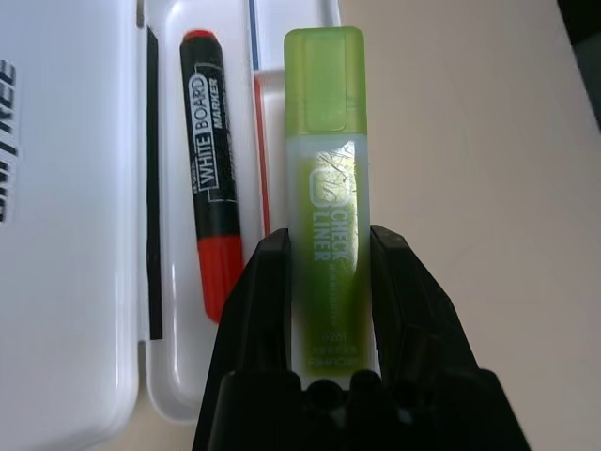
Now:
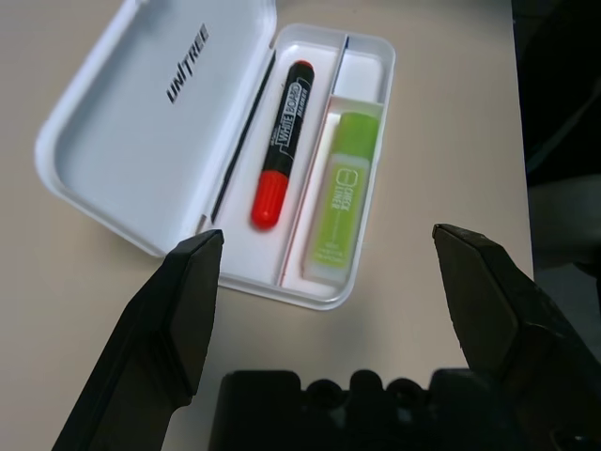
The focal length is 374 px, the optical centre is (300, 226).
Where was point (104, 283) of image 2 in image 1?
out of view
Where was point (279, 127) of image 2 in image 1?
[196, 160]
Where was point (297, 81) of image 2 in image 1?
[196, 71]
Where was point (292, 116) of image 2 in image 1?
[208, 135]
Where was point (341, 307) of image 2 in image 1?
hidden
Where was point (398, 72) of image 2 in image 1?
out of view
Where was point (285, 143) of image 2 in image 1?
[213, 183]
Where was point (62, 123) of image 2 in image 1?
out of view
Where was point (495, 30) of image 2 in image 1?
out of view
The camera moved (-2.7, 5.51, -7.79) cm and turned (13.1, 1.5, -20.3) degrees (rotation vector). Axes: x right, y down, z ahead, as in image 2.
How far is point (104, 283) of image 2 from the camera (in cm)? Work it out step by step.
In image 1: out of view, so can't triangulate
Estimated depth ≈ 19.9 cm
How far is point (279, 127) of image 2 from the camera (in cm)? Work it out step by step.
In image 1: (196, 160)
Lens distortion: small
With the camera's turn undone = (196, 160) rotated by (-13.1, -1.5, 20.3) degrees = (202, 211)
Disparity in y = 211 - 127 = 84 px
Pixels from centre = 211 - 226 = -15 px
Depth = (focal length × move down - pixels from centre × move ahead) / disparity = (374 × 5.51 - (-15) × (-7.79)) / 84 = (2060.74 - 116.85) / 84 = 1943.89 / 84 = 23.1 cm
